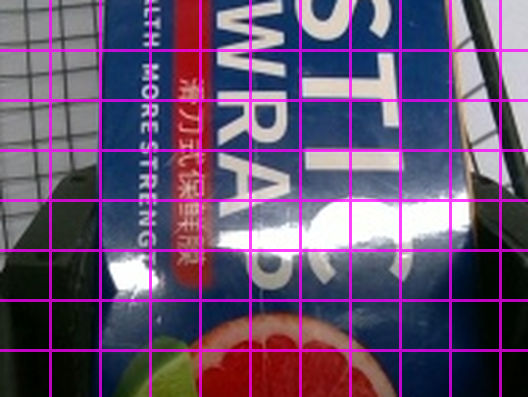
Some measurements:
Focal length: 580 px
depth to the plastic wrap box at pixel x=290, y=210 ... 85mm
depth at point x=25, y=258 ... 72mm
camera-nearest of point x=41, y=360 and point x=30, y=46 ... point x=41, y=360
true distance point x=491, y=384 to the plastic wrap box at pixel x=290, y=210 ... 37mm
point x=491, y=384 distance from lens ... 83mm
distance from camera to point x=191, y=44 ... 89mm
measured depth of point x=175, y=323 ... 79mm
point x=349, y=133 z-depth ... 89mm
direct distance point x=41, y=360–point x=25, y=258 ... 14mm
